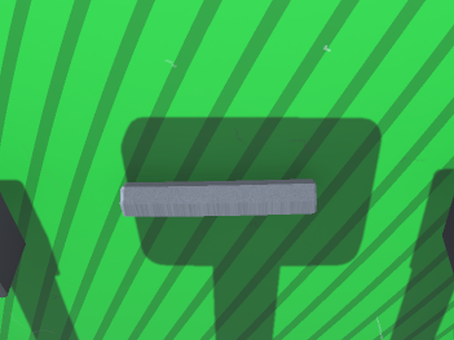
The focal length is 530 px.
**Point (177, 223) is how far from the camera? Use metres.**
Its depth is about 0.118 m.

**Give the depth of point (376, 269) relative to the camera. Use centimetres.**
Depth: 12.8 cm.

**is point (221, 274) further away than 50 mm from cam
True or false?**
true

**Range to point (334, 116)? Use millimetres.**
I'd say 96 mm.

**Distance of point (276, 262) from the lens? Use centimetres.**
Its depth is about 12.7 cm.

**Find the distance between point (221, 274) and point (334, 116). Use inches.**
Looks like 2.1 in.

